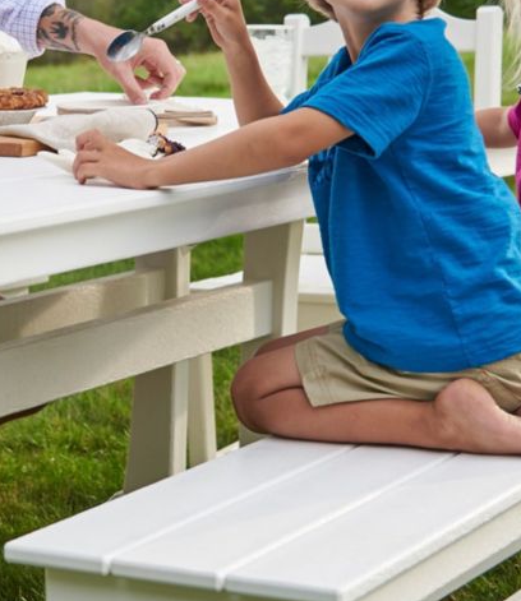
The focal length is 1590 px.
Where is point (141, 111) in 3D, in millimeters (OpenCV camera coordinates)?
(-184, -290, 2432)

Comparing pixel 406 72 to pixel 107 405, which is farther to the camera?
pixel 107 405

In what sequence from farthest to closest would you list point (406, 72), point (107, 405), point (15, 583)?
point (107, 405)
point (15, 583)
point (406, 72)

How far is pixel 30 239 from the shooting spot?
1999mm

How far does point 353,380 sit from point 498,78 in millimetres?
1991

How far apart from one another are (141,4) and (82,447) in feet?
74.0

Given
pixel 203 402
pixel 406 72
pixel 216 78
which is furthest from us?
pixel 216 78

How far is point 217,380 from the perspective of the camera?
15.6 feet

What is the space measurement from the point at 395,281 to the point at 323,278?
1538 millimetres

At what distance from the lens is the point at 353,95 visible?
2.13m

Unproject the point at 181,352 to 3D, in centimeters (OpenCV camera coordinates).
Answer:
(-14, 9, 279)

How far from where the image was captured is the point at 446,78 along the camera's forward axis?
2.21 m

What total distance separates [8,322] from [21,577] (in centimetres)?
61

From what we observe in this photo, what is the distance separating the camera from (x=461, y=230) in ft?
7.24

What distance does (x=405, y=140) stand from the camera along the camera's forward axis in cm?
222

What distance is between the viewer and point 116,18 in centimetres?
2637

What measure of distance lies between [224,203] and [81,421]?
2143mm

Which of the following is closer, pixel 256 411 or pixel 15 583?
pixel 256 411

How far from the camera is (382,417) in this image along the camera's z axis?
7.21ft

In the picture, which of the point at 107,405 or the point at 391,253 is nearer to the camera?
the point at 391,253

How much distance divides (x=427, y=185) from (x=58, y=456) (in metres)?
2.05

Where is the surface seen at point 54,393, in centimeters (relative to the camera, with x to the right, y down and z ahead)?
(-32, 14, 250)

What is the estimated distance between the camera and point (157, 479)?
3.43m
